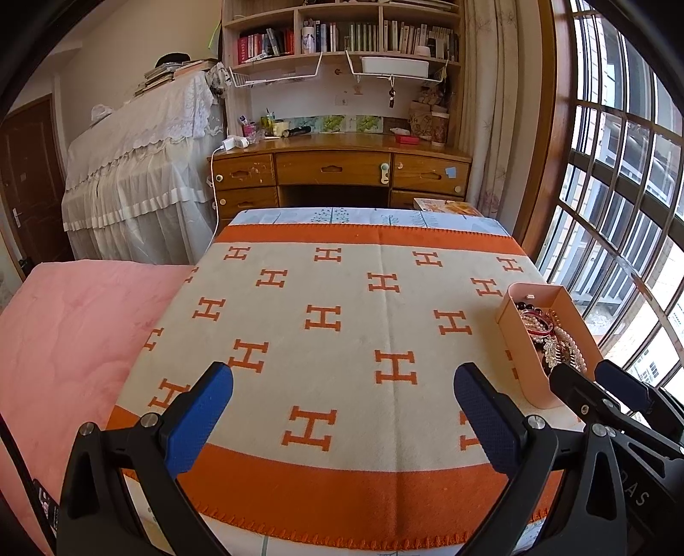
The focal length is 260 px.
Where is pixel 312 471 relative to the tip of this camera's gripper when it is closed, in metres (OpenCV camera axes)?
(-0.025, 0.129, 0.066)

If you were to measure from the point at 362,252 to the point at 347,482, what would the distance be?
1.193 feet

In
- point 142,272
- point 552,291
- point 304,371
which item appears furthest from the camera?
point 142,272

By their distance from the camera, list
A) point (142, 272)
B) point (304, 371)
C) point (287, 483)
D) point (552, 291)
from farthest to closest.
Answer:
point (142, 272)
point (552, 291)
point (304, 371)
point (287, 483)

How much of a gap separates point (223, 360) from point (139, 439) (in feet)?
0.839

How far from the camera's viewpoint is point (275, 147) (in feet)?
3.338

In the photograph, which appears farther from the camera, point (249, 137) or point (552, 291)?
point (249, 137)

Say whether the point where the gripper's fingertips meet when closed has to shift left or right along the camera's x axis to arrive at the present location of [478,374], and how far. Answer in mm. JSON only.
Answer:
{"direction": "right", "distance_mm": 57}

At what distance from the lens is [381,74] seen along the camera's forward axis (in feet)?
2.907

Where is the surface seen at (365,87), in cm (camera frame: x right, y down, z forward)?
(14.1, -115.6, 116.8)

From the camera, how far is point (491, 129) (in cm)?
78.6

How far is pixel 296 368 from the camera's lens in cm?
28.6

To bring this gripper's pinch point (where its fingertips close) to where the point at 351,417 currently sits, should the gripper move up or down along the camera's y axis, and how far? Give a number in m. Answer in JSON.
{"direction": "down", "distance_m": 0.091}

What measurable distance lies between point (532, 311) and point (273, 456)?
38.7 centimetres

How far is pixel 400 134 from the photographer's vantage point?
109.9 centimetres

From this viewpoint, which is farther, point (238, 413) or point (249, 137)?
point (249, 137)

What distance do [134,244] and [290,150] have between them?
1.068 meters

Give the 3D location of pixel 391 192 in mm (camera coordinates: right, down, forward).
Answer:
(219, -418, 1058)

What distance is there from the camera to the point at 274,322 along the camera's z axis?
33.9cm

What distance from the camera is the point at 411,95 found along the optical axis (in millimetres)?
1152

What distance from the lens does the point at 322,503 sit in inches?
6.79

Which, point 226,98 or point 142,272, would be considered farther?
point 226,98

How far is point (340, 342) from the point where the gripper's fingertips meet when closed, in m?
0.185

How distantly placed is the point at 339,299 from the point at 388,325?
81mm

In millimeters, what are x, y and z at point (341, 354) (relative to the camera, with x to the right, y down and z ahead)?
(1, 74, 299)

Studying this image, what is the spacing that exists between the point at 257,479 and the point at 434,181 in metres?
1.129

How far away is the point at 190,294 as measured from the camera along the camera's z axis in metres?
0.382
